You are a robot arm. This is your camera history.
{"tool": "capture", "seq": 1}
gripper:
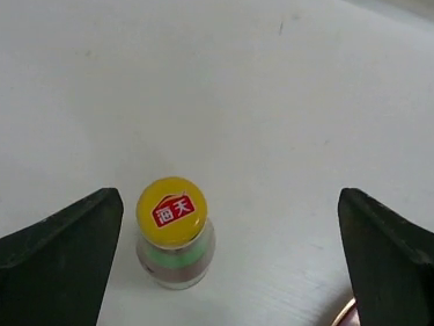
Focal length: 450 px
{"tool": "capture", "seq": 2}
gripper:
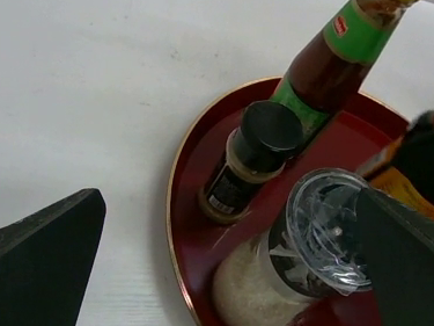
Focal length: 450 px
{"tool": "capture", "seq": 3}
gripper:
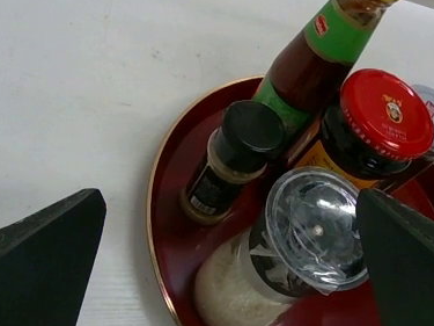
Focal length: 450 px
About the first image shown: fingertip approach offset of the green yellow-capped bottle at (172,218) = 24 mm
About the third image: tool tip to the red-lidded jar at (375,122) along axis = 99 mm
